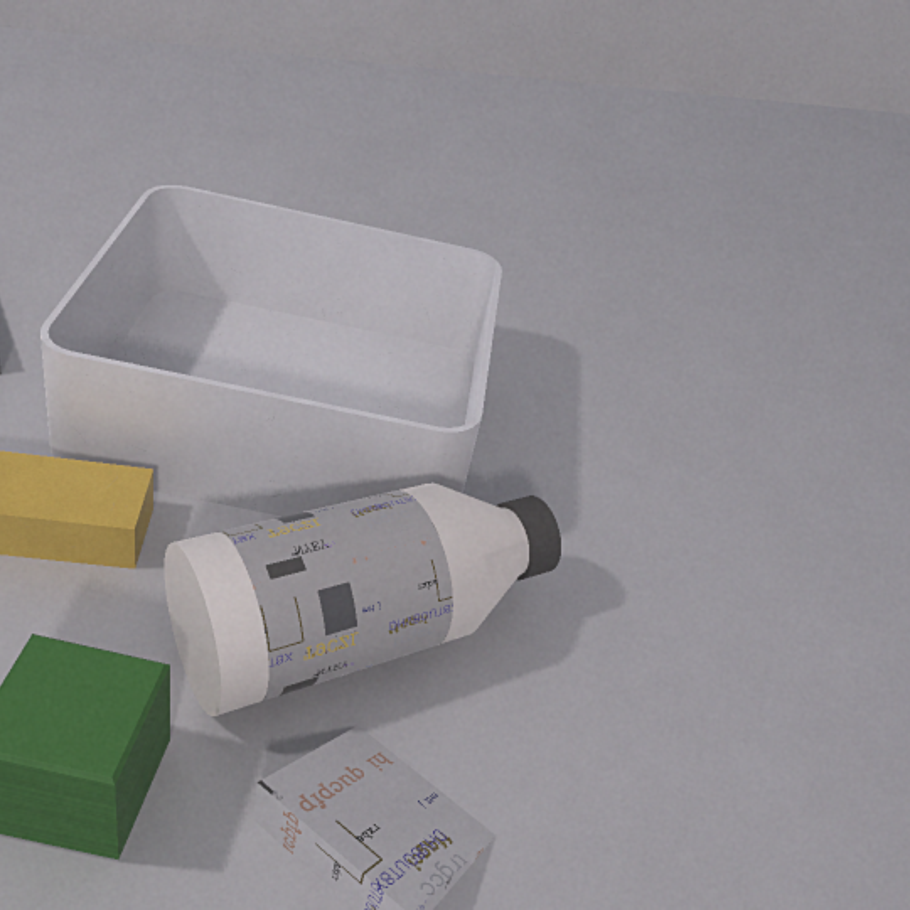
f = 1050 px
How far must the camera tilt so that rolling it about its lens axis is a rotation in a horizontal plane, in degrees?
about 51°

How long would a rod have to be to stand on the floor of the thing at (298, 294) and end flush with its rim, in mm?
about 56 mm

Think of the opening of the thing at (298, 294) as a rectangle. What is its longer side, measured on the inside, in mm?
about 162 mm

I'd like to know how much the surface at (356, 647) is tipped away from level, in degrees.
about 83°

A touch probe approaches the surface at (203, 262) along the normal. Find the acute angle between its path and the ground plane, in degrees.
about 0°

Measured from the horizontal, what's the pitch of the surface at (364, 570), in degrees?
about 31°

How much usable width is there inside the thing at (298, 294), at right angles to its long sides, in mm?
about 137 mm

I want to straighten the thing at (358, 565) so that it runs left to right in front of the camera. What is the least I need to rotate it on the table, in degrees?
about 29°

